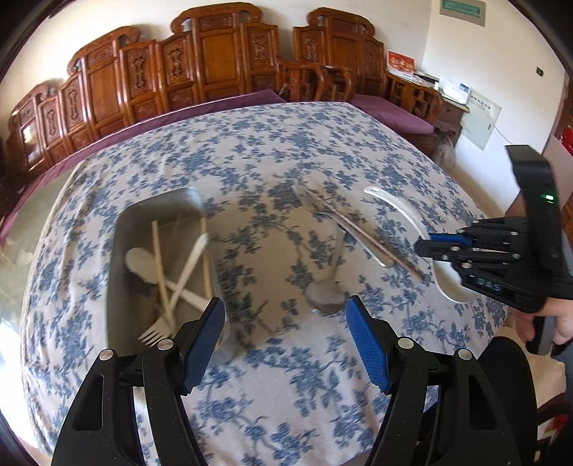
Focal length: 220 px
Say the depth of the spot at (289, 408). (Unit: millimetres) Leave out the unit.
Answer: 163
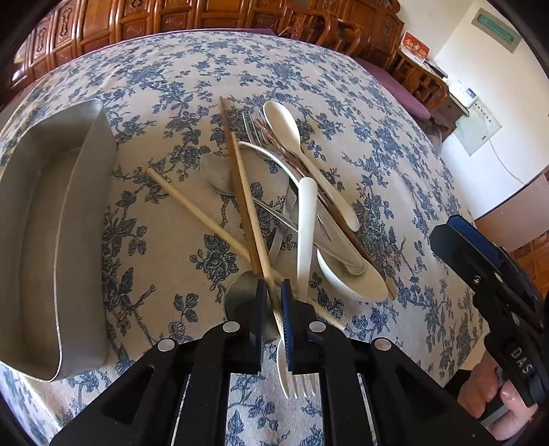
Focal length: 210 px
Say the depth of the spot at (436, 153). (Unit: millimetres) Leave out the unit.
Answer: 332
